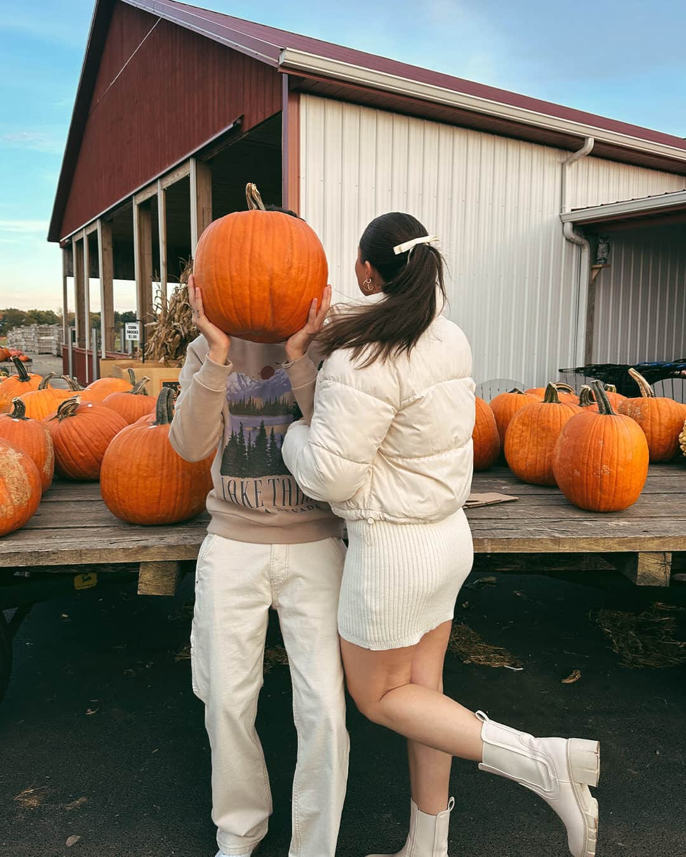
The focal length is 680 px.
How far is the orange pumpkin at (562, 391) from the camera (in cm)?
390.2
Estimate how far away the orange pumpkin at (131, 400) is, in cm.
355.3
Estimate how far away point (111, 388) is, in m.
4.328
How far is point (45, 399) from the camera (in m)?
3.771
